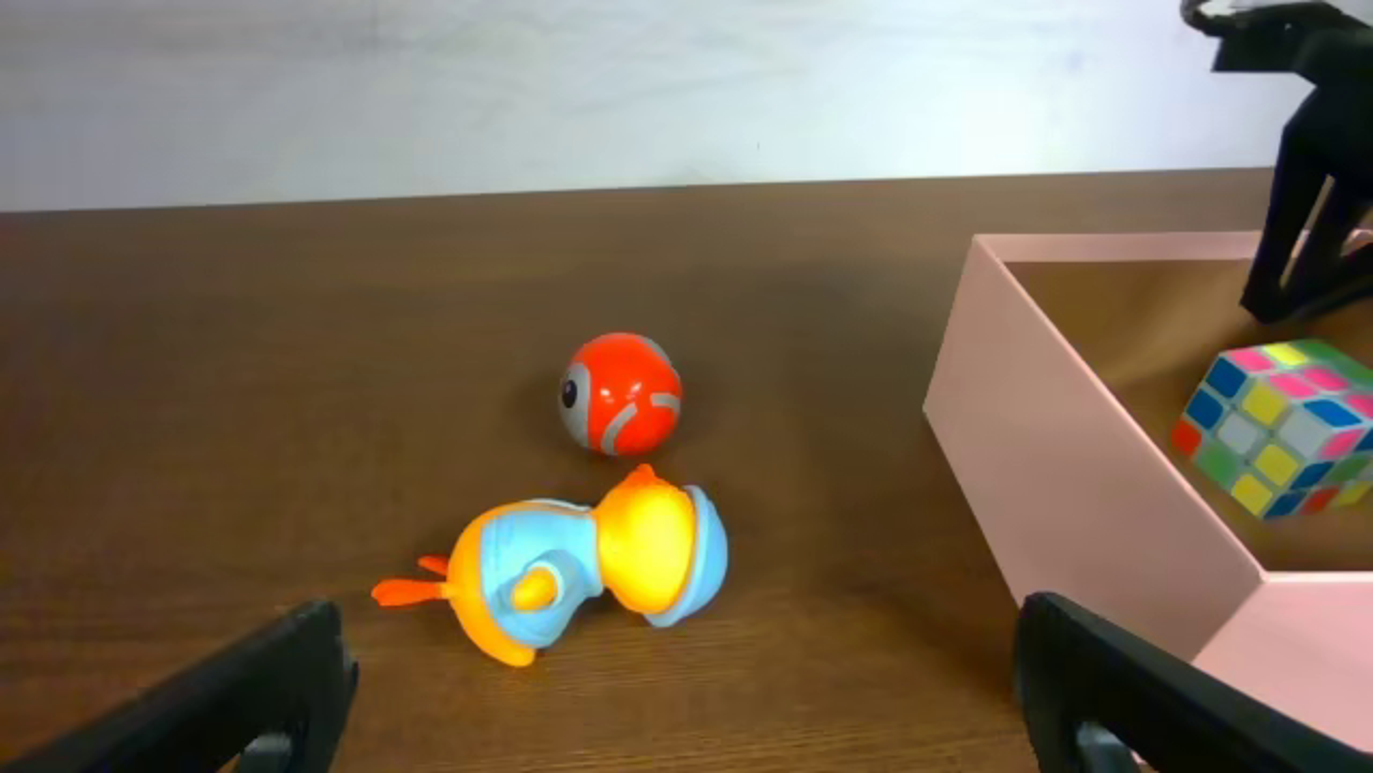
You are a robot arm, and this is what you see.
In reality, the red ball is 5.5 centimeters wide.
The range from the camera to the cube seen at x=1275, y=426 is 30.2 centimeters.
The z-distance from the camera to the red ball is 31.1 centimeters.
